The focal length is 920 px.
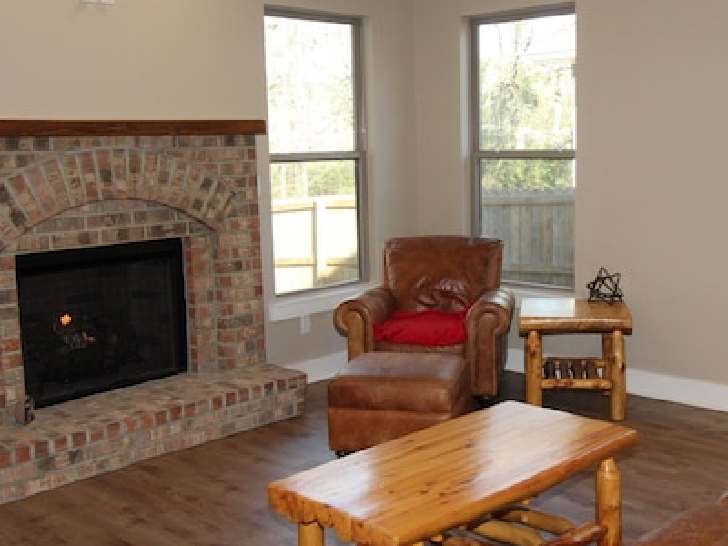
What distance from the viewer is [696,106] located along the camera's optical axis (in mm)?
4818

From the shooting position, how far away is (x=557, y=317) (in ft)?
15.4

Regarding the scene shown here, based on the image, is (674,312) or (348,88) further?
(348,88)

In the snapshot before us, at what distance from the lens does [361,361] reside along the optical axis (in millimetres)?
4267

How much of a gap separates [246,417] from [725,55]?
122 inches

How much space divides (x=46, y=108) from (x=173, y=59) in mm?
765

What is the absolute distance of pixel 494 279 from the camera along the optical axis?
5327mm

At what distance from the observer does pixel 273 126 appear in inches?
216

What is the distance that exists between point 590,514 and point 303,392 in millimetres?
1934

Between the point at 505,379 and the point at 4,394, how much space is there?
9.19 ft

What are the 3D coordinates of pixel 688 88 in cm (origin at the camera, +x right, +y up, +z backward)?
(173, 98, -484)

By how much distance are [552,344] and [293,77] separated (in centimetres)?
225

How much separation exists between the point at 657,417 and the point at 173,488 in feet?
8.14

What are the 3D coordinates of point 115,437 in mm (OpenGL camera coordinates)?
(-1131, -752, -4287)

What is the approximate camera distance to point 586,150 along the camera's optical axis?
5.30m

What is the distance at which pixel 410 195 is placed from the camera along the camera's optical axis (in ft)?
20.5

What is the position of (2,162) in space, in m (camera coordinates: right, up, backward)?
(-1.61, 0.49, -4.23)

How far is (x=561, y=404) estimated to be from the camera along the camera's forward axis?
198 inches

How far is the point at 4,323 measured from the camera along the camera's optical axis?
430cm

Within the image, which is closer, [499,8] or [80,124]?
[80,124]
